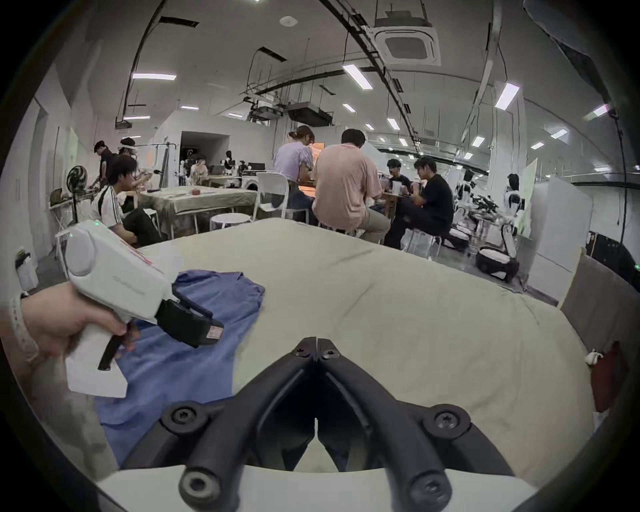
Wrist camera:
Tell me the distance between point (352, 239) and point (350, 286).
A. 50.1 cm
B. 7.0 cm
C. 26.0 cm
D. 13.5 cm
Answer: A. 50.1 cm
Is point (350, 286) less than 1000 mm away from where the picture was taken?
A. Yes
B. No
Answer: A. Yes
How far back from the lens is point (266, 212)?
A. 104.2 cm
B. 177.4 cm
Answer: B. 177.4 cm
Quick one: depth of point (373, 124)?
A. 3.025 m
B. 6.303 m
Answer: B. 6.303 m
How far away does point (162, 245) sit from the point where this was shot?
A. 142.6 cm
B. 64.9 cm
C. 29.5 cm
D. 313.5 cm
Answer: B. 64.9 cm
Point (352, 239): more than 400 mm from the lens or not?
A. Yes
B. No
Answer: A. Yes
